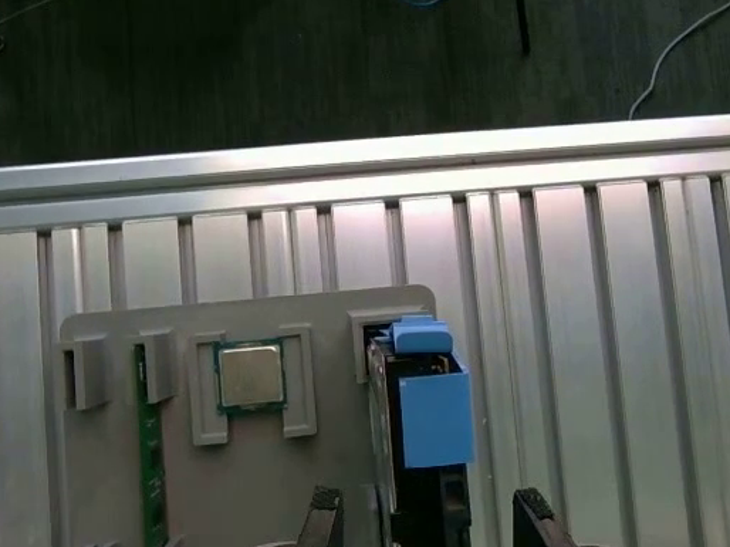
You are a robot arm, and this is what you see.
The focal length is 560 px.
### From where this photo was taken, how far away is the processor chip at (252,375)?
29.5 centimeters

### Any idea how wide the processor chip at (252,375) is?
3.3 centimeters

